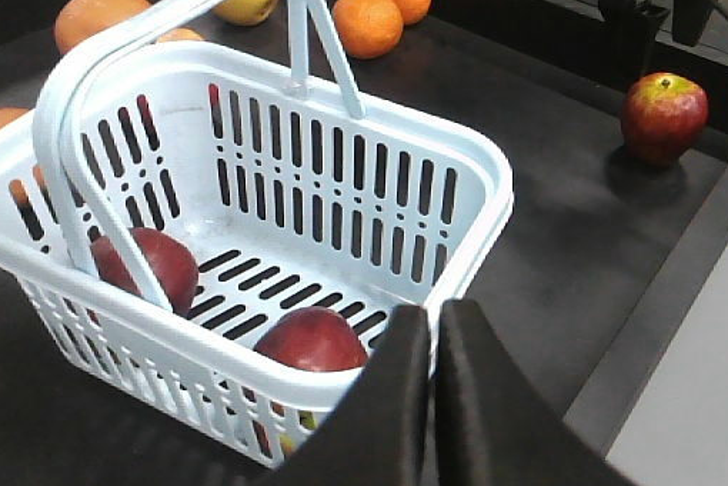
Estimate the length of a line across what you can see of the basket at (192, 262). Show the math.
True span ≈ 23.4 cm
Edge pixels: (92, 374), (355, 82)
Apparent span = √((355 - 92)² + (374 - 82)²) = 393 px
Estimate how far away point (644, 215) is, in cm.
60.2
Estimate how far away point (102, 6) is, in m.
0.652
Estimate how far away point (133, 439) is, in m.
0.422
